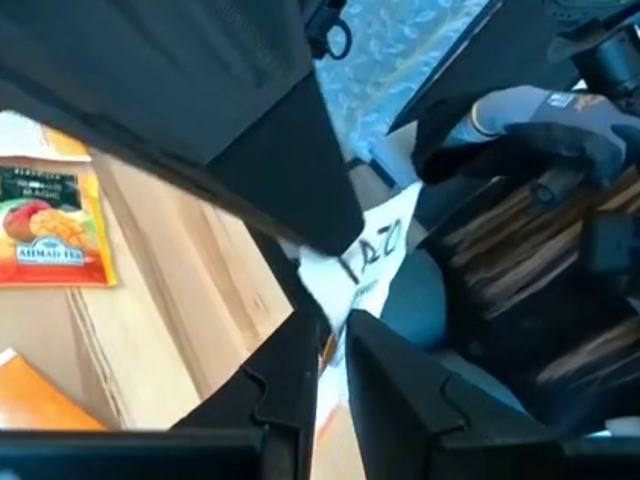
<question>So how far away from us is the point at <575, 8> in this picture, in cm? Tell me briefly.</question>
<answer>Around 45.0 cm.</answer>
<question>Tell me the distance between the point at <377, 391> and the point at <98, 344>. (Unit: cm) Answer in a sentence.</question>
<answer>My estimate is 19.2 cm.</answer>
<question>So which is further, the point at <133, 40> or the point at <193, 327>? Tell me briefly.</question>
<answer>Farther: the point at <193, 327></answer>
<question>How far is the point at <133, 40> from the point at <193, 327>, in cm? Tell me briefly.</question>
<answer>Best guess: 21.7 cm.</answer>
